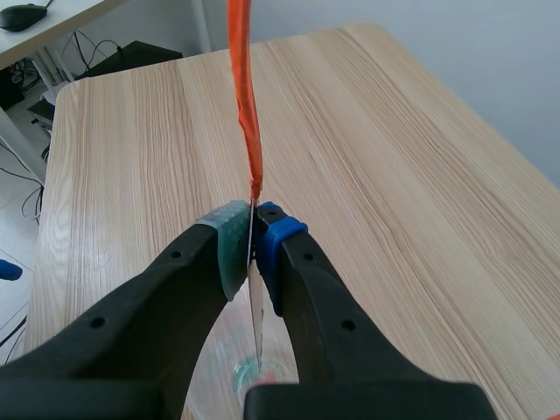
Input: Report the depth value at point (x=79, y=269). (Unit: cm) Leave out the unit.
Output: 36.6
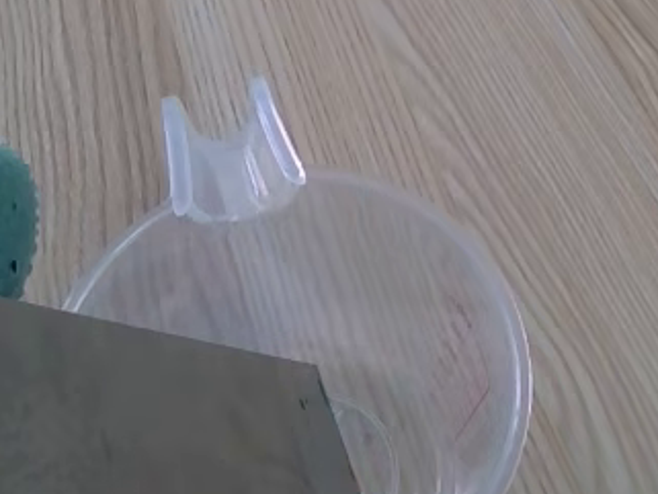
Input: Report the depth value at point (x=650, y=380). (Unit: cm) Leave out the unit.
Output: 24.8
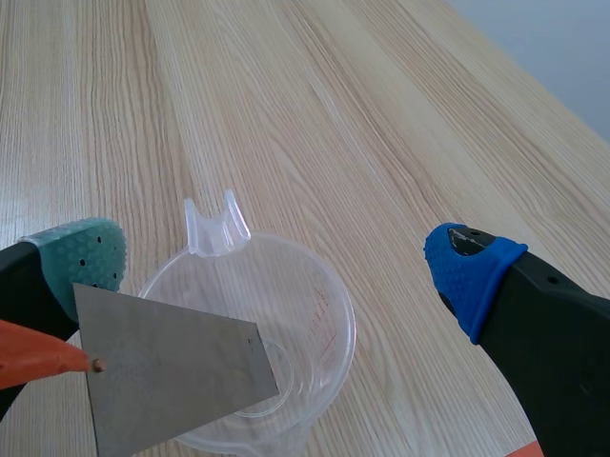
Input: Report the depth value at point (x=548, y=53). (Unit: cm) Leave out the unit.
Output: 50.1
